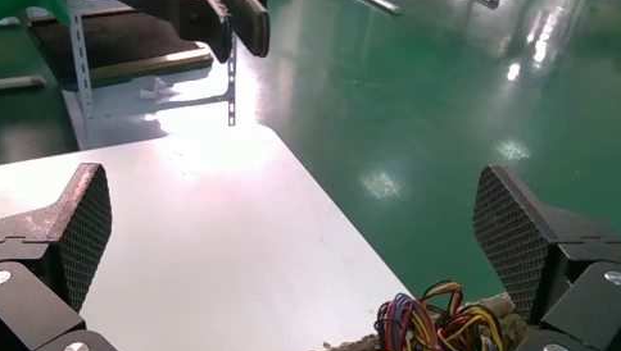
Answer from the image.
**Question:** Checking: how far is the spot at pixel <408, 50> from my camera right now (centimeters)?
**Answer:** Approx. 314.8cm

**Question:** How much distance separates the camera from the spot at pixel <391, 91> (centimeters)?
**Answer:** Approx. 273.2cm

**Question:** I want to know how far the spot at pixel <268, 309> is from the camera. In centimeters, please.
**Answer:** Approx. 76.2cm

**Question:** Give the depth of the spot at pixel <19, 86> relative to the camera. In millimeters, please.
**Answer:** Approx. 2477mm

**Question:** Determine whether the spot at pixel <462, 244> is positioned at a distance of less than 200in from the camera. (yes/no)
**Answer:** Yes

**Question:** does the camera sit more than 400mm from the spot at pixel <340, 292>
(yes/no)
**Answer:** Yes

